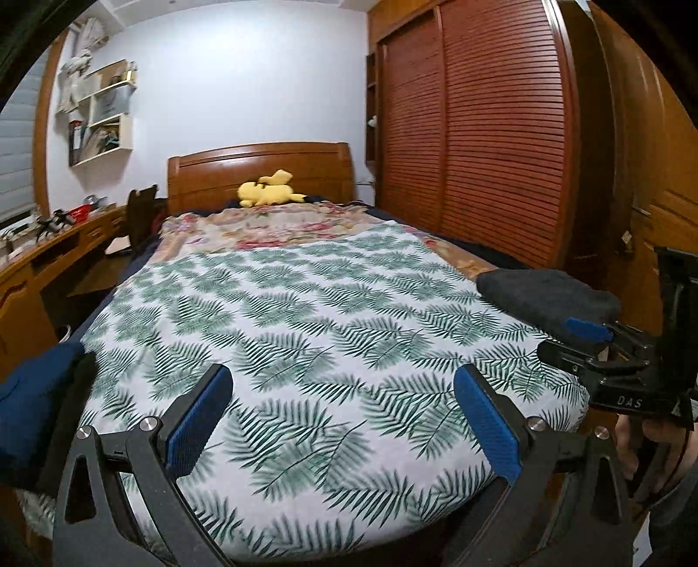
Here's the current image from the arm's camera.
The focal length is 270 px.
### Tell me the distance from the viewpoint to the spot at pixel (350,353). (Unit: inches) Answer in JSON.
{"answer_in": 20}

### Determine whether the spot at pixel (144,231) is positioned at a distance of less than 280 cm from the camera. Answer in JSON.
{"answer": true}

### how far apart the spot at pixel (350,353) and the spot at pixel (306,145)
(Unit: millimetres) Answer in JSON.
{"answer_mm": 1855}

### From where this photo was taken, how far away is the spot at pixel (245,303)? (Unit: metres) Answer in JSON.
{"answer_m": 0.67}

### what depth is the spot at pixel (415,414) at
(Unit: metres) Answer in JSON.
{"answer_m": 0.36}

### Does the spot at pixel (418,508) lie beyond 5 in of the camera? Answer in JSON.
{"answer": true}

